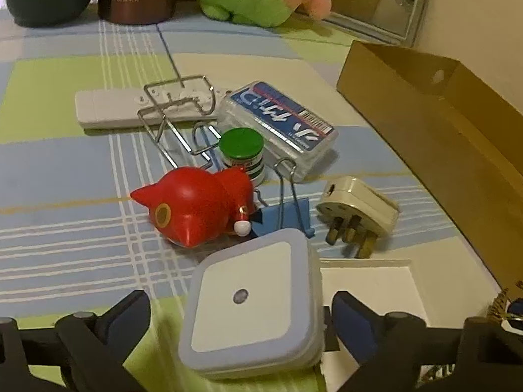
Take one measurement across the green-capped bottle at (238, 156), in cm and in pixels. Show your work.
Actual size ~ 2.7 cm
Edge pixels: (221, 157), (263, 156)
Size in the image = sqrt((263 - 221)**2 + (157 - 156)**2) = 42 px
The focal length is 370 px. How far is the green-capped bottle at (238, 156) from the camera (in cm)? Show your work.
Depth = focal length * actual size / size in the image = 370 * 2.7 / 42 = 23.8 cm
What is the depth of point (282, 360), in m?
0.134
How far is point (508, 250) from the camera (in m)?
0.231
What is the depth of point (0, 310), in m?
0.157
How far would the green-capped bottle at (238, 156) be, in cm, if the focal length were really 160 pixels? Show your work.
Depth = focal length * actual size / size in the image = 160 * 2.7 / 42 = 10.3 cm
